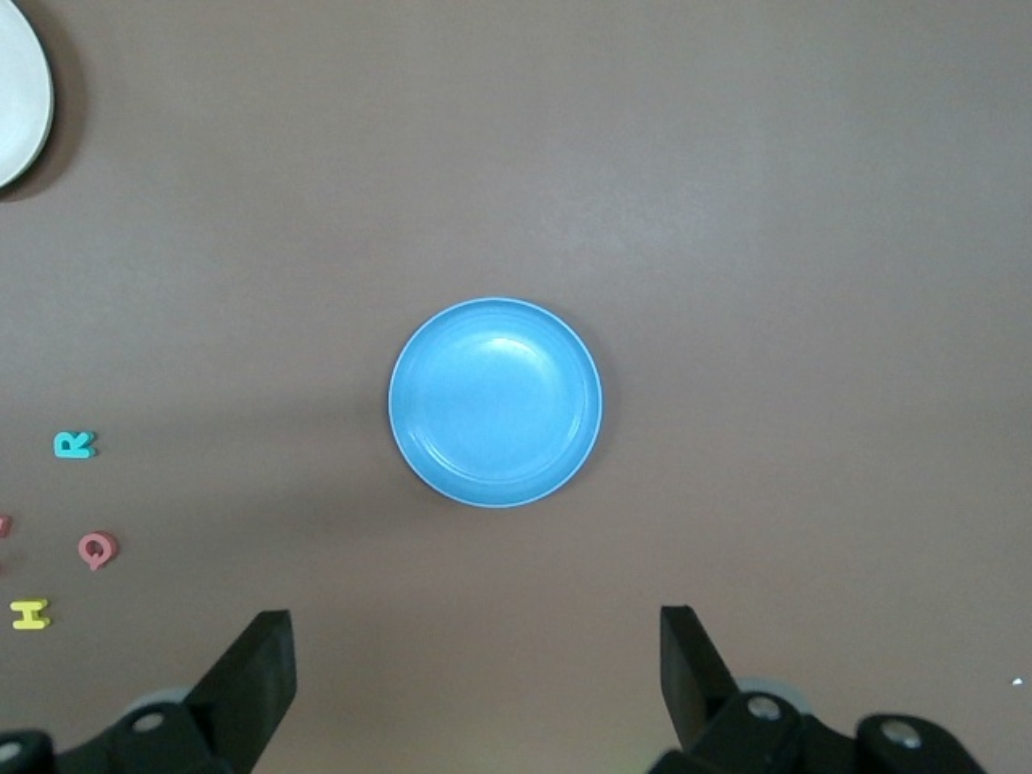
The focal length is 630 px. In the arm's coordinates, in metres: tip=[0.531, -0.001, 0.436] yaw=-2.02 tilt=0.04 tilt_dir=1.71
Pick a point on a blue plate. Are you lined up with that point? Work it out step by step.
Blue plate: pixel (495, 386)
Where the gripper would land: (519, 389)
Gap right in the image ≈ -0.021 m
Gap up in the image ≈ 0.003 m
Image right, in the arm's axes = (cos(yaw), sin(yaw)) = (cos(-2.02), sin(-2.02)) = (-0.434, -0.901)
Image up, in the arm's axes = (-sin(yaw), cos(yaw)) = (0.901, -0.434)
Move = gap right × image right + gap up × image up = -0.021 × (-0.434, -0.901) + 0.003 × (0.901, -0.434) = (0.012, 0.018) m
Goal = tip + move = (0.531, -0.001) + (0.012, 0.018) = (0.543, 0.017) m
Distance to move = √(0.012² + 0.018²) = 0.022 m
Lined up (within 0.02 m)? 0.022 ≥ 0.02, so no
